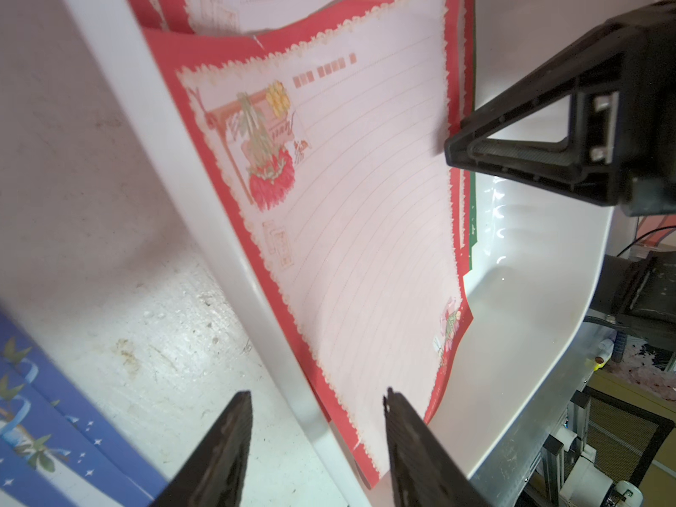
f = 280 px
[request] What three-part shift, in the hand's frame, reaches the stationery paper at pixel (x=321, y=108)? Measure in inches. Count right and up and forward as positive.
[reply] [0.1, 3.3, 2.7]
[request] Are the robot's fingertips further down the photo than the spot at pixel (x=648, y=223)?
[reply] yes
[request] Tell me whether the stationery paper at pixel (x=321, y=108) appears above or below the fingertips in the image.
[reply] above
